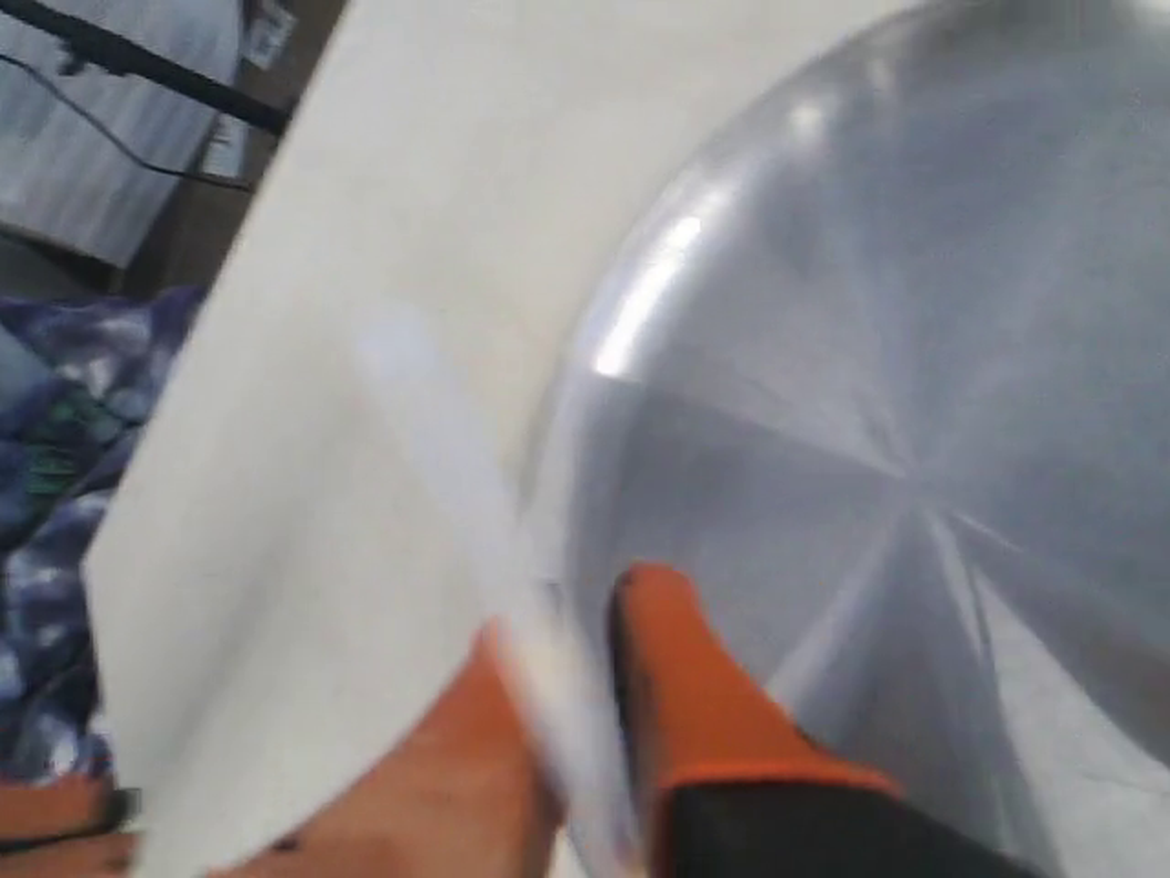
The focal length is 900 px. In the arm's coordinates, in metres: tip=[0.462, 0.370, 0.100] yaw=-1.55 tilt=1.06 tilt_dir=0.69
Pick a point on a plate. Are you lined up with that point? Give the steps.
Plate: pixel (860, 330)
Spot straight below the gripper: (970, 704)
Gap right in the image ≈ -0.015 m
Gap up in the image ≈ 0.093 m
Image right, in the arm's axes = (cos(yaw), sin(yaw)) = (cos(-1.55), sin(-1.55)) = (0.021, -1.000)
Image up, in the arm's axes = (-sin(yaw), cos(yaw)) = (1.000, 0.021)
Move = gap right × image right + gap up × image up = -0.015 × (0.021, -1.000) + 0.093 × (1.000, 0.021) = (0.093, 0.017) m
Goal = tip + move = (0.462, 0.370) + (0.093, 0.017) = (0.555, 0.387) m
Distance to move = √(0.093² + 0.017²) = 0.095 m
Lined up (within 0.02 m)? 0.095 ≥ 0.02, so no
